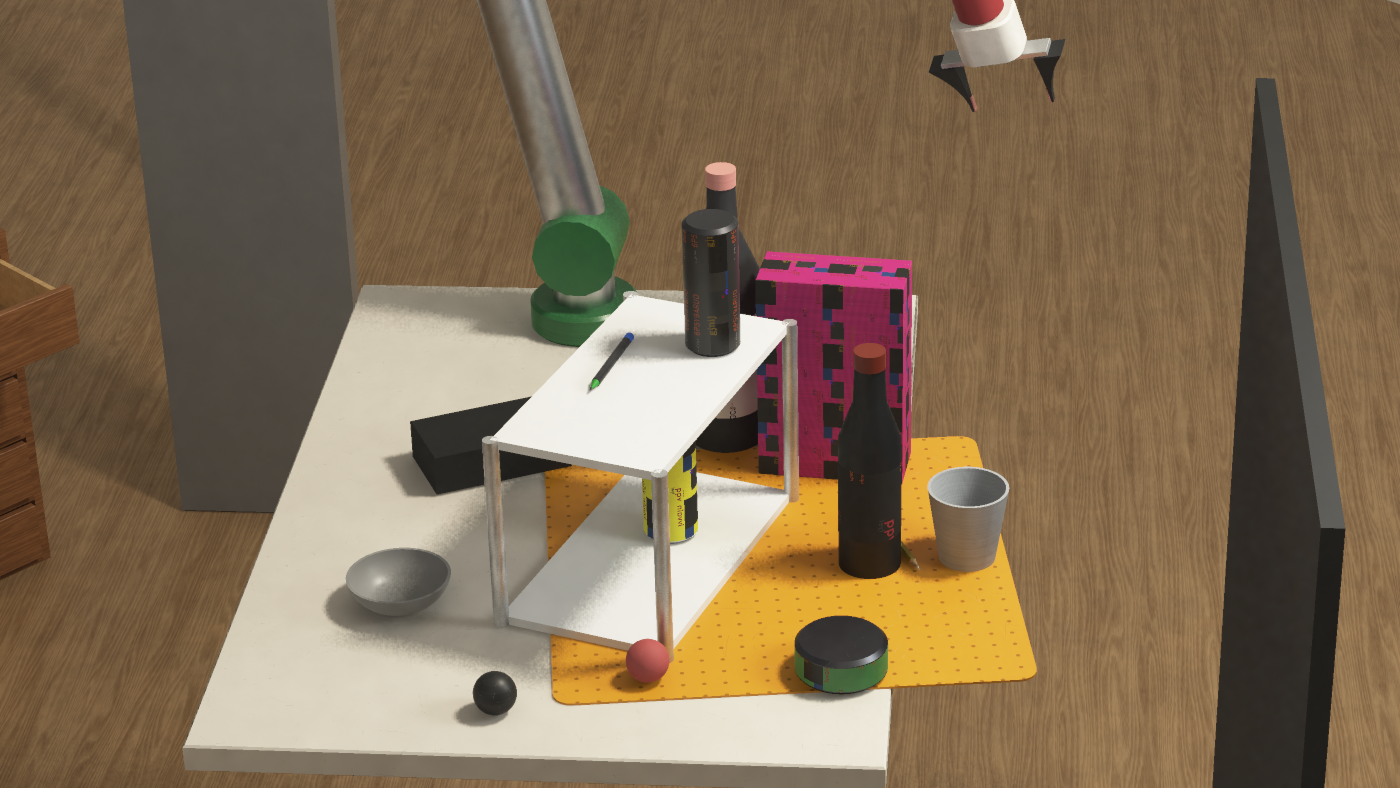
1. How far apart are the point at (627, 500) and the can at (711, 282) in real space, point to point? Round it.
0.3 meters
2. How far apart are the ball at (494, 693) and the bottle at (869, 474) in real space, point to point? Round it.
0.4 meters
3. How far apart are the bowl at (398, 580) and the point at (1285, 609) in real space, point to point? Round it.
0.8 meters
